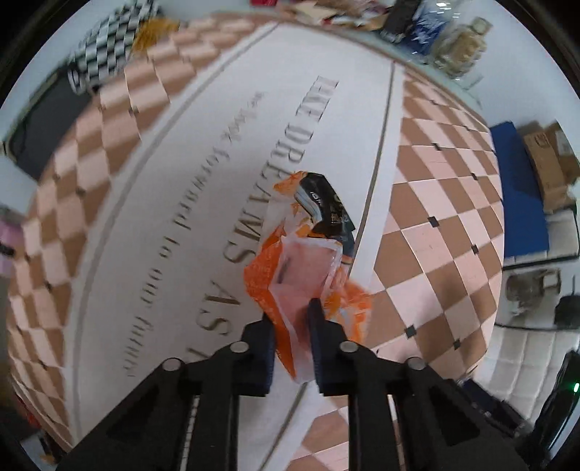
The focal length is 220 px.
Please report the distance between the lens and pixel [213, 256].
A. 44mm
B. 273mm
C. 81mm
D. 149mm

D

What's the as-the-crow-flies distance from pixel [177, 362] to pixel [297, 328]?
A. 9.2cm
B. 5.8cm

B

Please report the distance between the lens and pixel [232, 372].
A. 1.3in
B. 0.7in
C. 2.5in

C

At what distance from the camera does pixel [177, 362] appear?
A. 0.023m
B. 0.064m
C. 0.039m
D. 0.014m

B

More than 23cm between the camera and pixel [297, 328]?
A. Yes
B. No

B

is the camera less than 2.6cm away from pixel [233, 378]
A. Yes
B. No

B

